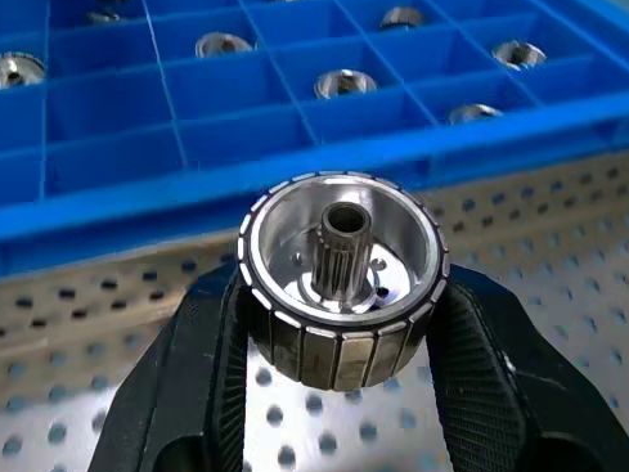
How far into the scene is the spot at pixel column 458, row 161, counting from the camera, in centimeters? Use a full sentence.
The camera sees the spot at pixel column 458, row 161 at a depth of 20.5 cm.
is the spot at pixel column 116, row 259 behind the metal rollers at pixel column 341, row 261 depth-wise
yes
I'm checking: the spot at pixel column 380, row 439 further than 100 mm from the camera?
yes
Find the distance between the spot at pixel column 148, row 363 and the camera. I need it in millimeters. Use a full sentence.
The spot at pixel column 148, row 363 sits 67 mm from the camera.
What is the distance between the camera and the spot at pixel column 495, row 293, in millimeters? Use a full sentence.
The spot at pixel column 495, row 293 sits 81 mm from the camera.
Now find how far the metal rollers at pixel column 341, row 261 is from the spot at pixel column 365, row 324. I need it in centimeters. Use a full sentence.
The straight-line distance between the spot at pixel column 365, row 324 and the metal rollers at pixel column 341, row 261 is 1.1 cm.
